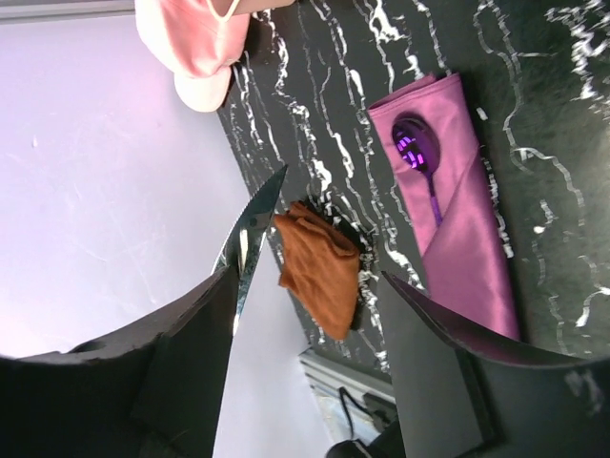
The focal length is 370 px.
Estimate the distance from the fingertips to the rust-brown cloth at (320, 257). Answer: ~354 millimeters.
